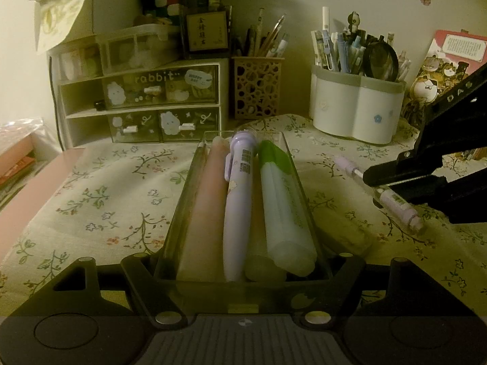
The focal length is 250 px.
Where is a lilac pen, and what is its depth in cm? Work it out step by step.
Position in the image: (237, 200)
Endpoints: (225, 205), (251, 207)
Apparent size = sqrt((251 - 225)^2 + (207 - 205)^2) = 26 px
Real size ≈ 1.3 cm
Depth = focal length * real size / apparent size = 250 * 1.3 / 26 = 12.5 cm
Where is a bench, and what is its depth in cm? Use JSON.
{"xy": [110, 200], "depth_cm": 20.5}
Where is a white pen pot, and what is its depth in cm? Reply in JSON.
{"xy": [357, 109], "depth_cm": 29.9}
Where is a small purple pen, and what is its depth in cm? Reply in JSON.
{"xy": [396, 202], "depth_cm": 14.1}
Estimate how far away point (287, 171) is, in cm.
16.4
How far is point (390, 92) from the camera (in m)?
0.268
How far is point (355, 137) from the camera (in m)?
0.320
